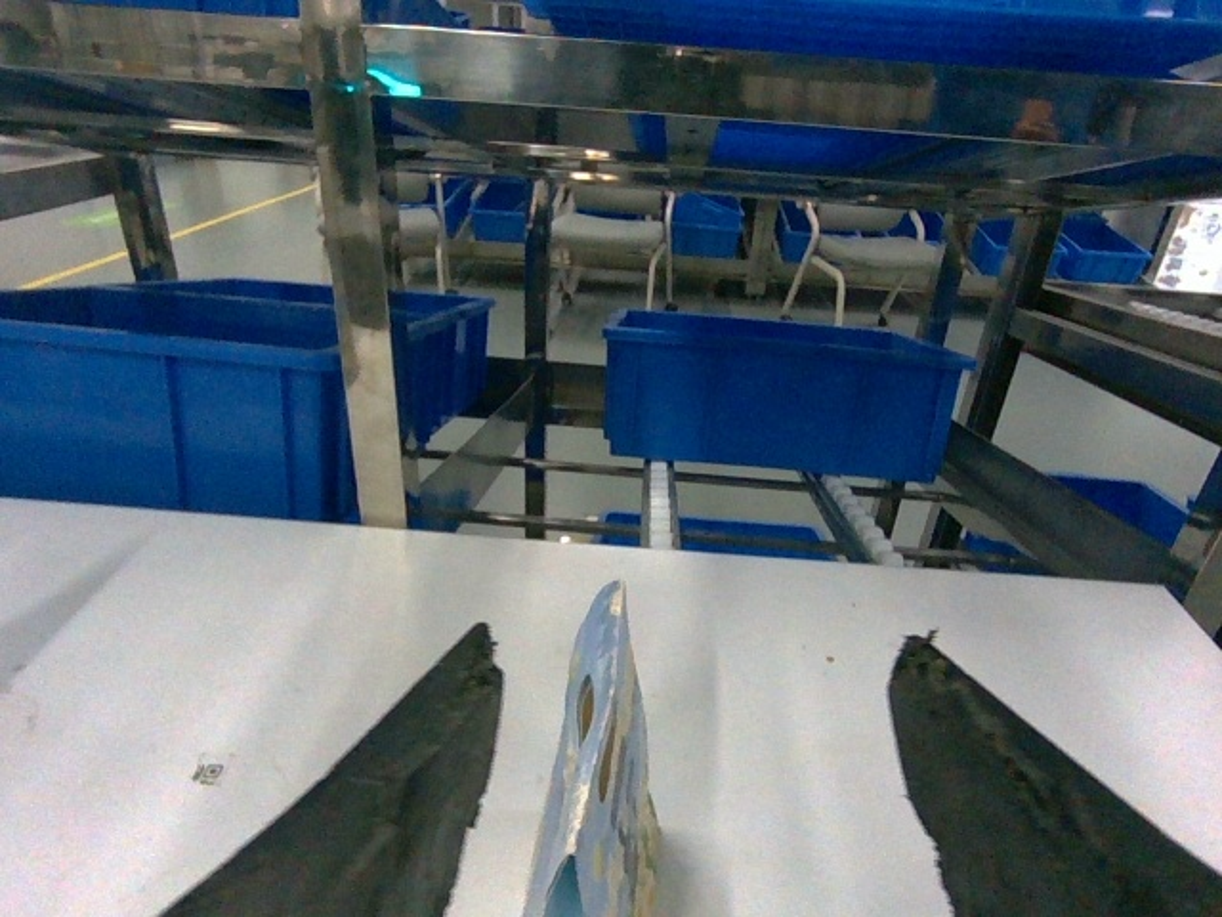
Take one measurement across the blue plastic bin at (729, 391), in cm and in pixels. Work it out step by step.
Real span ≈ 45.0 cm
Edge pixels: (607, 381), (950, 409)
Span in pixels = √((950 − 607)² + (409 − 381)²) = 344 px
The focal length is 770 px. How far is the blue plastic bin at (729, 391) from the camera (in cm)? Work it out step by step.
Distance = focal length × real span / span in pixels = 770 × 45.0 / 344 = 100.7 cm
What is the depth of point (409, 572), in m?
0.562
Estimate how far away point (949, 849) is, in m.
0.084
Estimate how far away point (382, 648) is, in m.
0.495
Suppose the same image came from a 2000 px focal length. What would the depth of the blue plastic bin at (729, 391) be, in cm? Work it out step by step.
Distance = focal length × real span / span in pixels = 2000 × 45.0 / 344 = 261.6 cm
